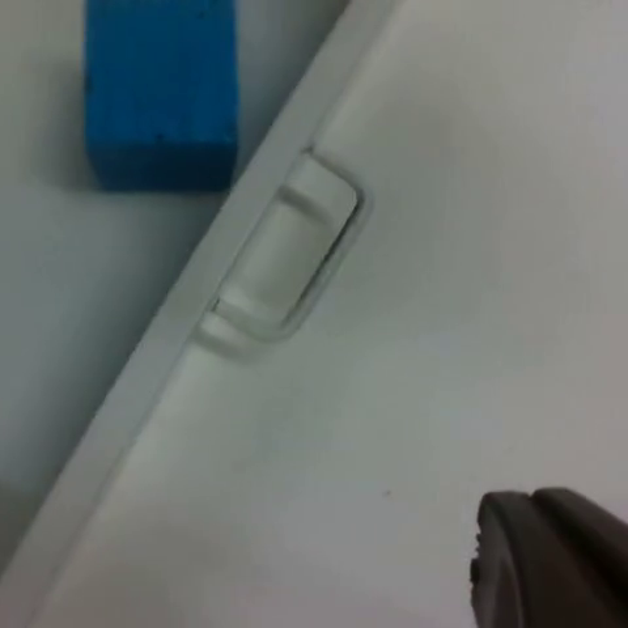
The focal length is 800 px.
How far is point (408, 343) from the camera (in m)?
0.29
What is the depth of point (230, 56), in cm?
26.9
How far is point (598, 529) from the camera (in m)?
0.10
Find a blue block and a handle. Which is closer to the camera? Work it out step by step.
Blue block: at (160, 90), depth: about 26.7 cm
Handle: at (287, 257), depth: about 30.2 cm
Depths: 26.7 < 30.2
Closer to the camera: blue block
